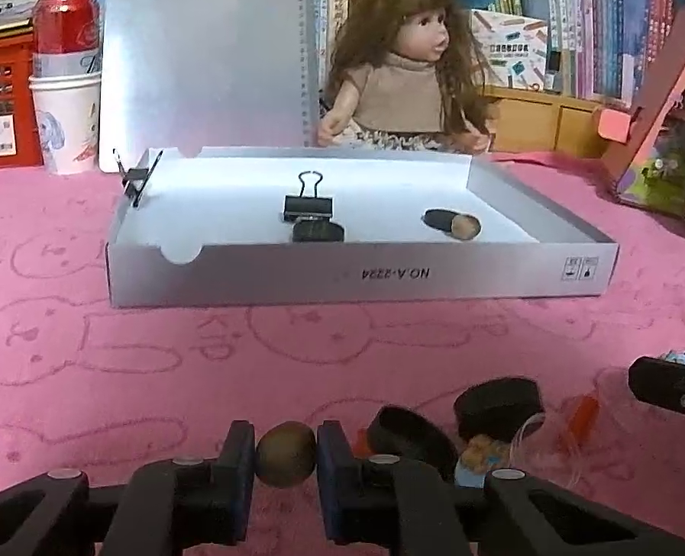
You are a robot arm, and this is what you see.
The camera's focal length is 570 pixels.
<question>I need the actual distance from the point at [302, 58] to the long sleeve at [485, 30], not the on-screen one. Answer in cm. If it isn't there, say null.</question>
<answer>null</answer>
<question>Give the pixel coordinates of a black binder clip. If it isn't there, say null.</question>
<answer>[309, 203]</answer>
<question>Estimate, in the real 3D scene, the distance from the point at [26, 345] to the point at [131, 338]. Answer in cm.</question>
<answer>Approximately 5.2 centimeters</answer>
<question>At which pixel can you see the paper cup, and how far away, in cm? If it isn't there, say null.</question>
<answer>[65, 123], 48.6 centimeters</answer>
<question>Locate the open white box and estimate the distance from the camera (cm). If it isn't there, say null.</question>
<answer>[361, 275], 29.6 centimeters</answer>
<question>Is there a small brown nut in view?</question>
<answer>Yes</answer>
